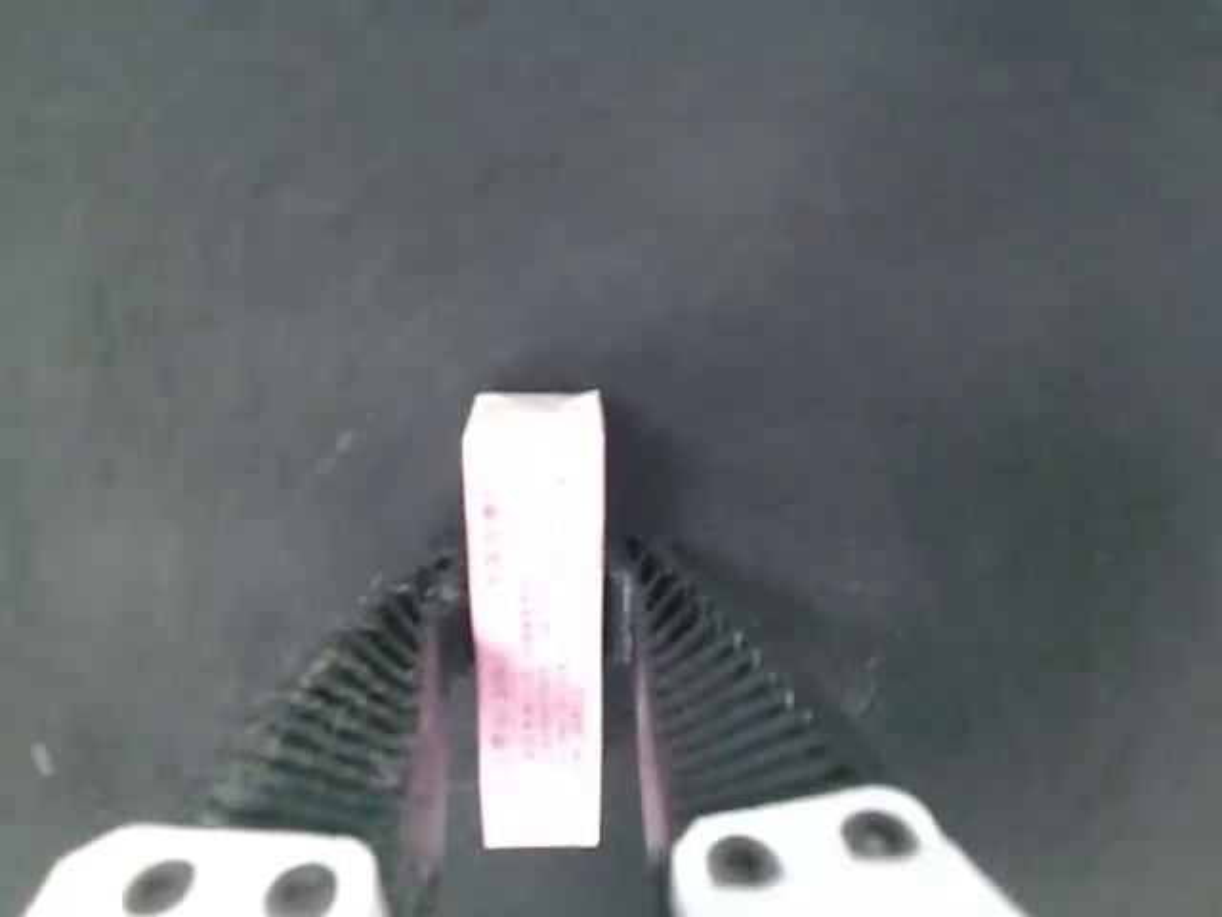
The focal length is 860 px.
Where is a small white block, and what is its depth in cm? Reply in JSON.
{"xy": [533, 478], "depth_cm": 10.4}
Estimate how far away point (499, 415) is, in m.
0.108
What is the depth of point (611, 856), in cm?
13.8
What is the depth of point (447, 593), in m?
0.113
